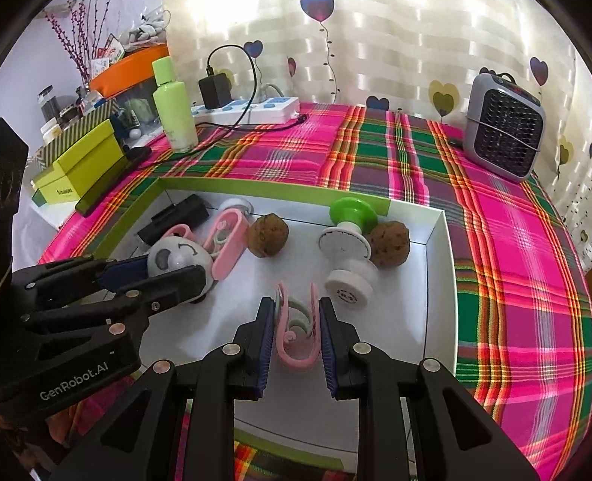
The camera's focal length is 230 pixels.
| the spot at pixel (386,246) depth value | 12.5 centimeters |
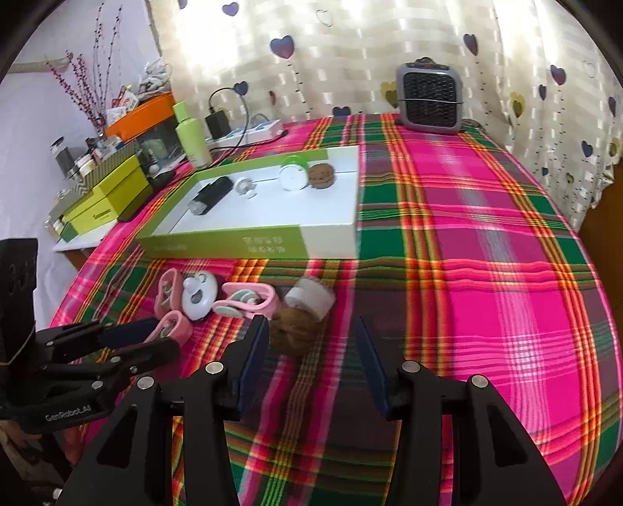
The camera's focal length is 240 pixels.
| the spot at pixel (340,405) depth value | 11.2 centimeters |
